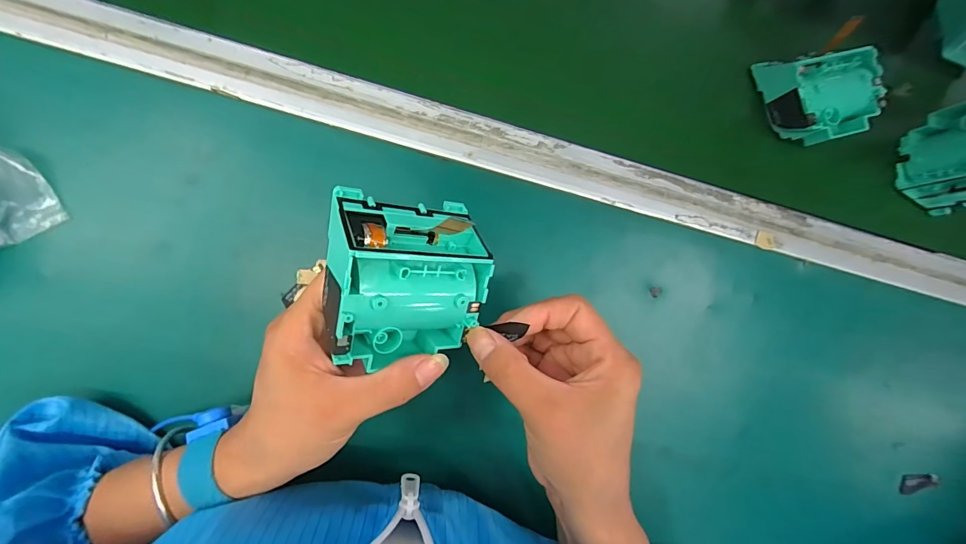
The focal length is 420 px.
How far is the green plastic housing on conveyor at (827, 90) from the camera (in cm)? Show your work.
Edge pixels: (764, 108), (886, 89)
Physical size ≈ 10.1 cm
Size in the image = √((886 − 764)² + (108 − 89)²) = 123 px
Depth = focal length × physical size ÷ size in the image = 420 × 10.1 ÷ 123 = 34.5 cm
